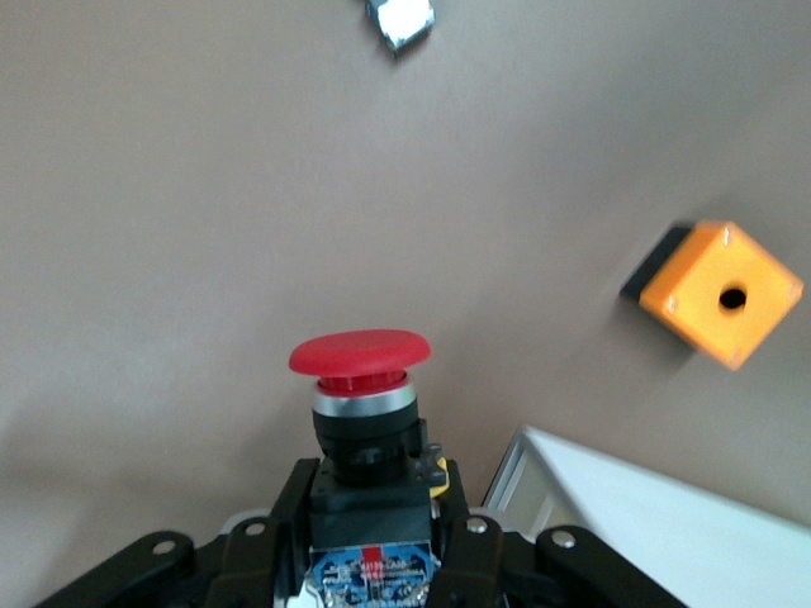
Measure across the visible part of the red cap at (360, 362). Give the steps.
Physical size ≈ 3.9 cm
Opposite edges: (295, 371), (428, 354)
Size in pixels = √((428 - 295)² + (371 - 354)²) = 134 px
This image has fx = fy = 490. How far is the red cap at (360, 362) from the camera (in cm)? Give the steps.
Distance from the camera = focal length × physical size / size in pixels = 490 × 3.9 / 134 = 14.3 cm
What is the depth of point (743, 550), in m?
0.347
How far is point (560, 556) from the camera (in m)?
0.102
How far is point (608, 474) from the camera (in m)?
0.384
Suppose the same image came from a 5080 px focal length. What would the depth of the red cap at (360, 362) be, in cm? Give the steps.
Distance from the camera = focal length × physical size / size in pixels = 5080 × 3.9 / 134 = 147.9 cm
